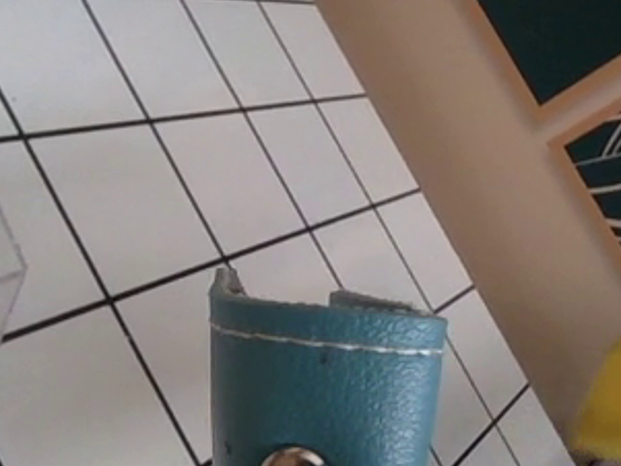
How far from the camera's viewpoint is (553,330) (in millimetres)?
775

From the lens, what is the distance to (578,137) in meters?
0.740

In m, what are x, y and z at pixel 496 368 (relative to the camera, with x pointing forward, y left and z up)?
(0.700, -0.159, -0.117)

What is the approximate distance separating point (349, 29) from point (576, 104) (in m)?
0.234

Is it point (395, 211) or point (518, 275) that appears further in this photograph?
point (518, 275)

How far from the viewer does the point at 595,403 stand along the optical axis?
153mm

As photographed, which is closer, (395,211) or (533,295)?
(395,211)

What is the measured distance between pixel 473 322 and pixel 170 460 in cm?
37.2

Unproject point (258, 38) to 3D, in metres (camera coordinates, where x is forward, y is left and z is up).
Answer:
(0.670, 0.042, 0.157)

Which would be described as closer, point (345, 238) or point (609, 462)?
point (345, 238)

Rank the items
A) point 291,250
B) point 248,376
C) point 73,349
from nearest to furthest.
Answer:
point 248,376
point 73,349
point 291,250

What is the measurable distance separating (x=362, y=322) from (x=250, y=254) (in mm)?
462

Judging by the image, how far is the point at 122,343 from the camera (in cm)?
41.8

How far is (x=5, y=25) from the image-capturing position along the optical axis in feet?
1.527

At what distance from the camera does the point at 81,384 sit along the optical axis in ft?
1.268

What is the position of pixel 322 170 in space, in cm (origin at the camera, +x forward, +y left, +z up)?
(64.3, -0.9, 4.8)

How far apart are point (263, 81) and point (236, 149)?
0.091m

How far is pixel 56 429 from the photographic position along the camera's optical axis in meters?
0.365

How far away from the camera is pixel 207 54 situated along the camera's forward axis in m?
0.603

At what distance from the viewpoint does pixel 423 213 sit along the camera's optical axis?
734 mm

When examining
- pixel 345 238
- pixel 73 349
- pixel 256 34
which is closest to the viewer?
pixel 73 349

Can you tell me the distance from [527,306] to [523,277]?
2.8cm

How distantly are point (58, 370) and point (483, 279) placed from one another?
50.8cm
